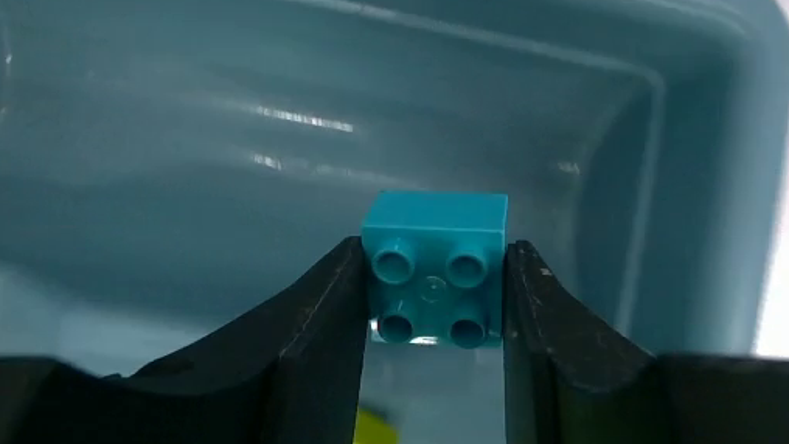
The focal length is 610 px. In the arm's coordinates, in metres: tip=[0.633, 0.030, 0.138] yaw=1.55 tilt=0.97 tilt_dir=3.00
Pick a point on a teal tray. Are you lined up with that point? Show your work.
Teal tray: pixel (232, 36)
Going straight down, the gripper lands at: (430, 253)
Offset right in the picture ~ -0.063 m
Offset up in the picture ~ 0.074 m
Picture right, in the arm's axes = (cos(yaw), sin(yaw)) = (cos(1.55), sin(1.55)) = (0.021, 1.000)
Picture up, in the arm's axes = (-sin(yaw), cos(yaw)) = (-1.000, 0.021)
Move = offset right * picture right + offset up * picture up = -0.063 * (0.021, 1.000) + 0.074 * (-1.000, 0.021) = (-0.075, -0.061) m
Target = tip + move = (0.633, 0.030) + (-0.075, -0.061) = (0.558, -0.031) m
Distance to move = sqrt((-0.075)**2 + (-0.061)**2) = 0.097 m
Lined up (within 0.02 m)? 0.097 >= 0.02, so no
